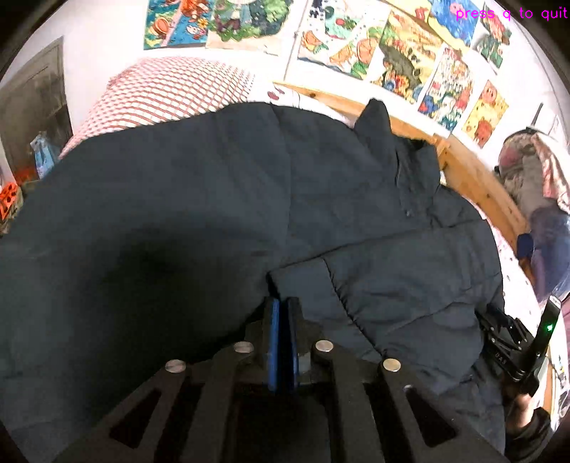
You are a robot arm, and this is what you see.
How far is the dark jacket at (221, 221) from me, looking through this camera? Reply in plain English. Close to 13.6 centimeters.
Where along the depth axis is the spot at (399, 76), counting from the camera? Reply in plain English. 54.9 centimeters.
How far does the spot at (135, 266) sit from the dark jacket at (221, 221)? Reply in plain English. 6.2 centimeters or so.
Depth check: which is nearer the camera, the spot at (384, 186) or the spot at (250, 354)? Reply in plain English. The spot at (250, 354) is closer.
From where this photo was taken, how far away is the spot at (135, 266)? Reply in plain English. Close to 10.9 centimeters.
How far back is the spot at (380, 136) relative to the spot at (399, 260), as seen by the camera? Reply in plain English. The spot at (380, 136) is 8.0 centimeters farther back.
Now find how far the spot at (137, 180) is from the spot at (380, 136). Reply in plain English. roughly 28.7 centimeters
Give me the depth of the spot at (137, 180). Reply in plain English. That's 12.0 centimeters.
